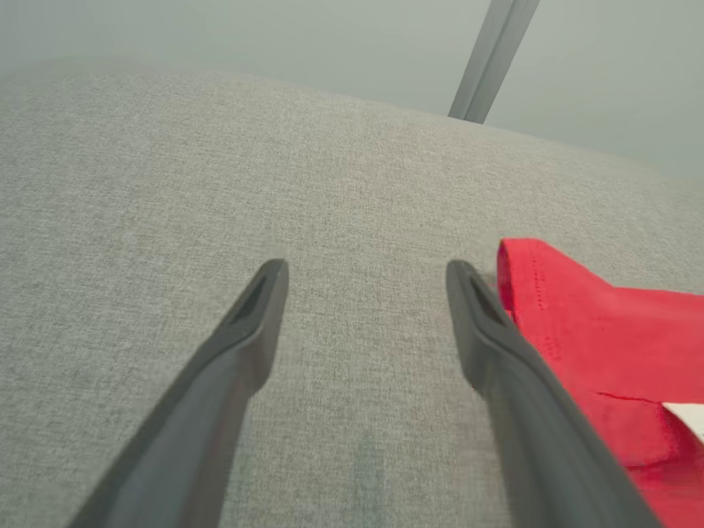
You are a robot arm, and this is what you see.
The spot at column 78, row 485 — depth? Tell me briefly.
Answer:
Its depth is about 13.0 centimeters.
Pick the nearer of the spot at column 116, row 339 and the spot at column 72, row 480. Use a full sentence.
Answer:
It looks like the spot at column 72, row 480 is nearer.
Now find how far the spot at column 72, row 480 is from the spot at column 86, row 341. Tell me briefly.
Answer:
Approximately 5.3 centimeters.
Give me the range from the camera to the spot at column 694, row 238. Tell me briefly.
Answer:
31.0 centimeters.
Give an estimate of the distance between the spot at column 116, row 339 and the spot at column 78, row 485. Tell me briefly.
Answer:
Straight line: 5.5 centimeters.
Range to the spot at column 86, row 341? Tell me briefly.
Answer:
16.1 centimeters.
Camera-to-spot at column 463, row 220 range? Tell me briefly.
Answer:
It's roughly 26.1 centimeters from the lens.
depth of the spot at column 262, row 121
Tell me briefly.
Answer:
30.4 centimeters.
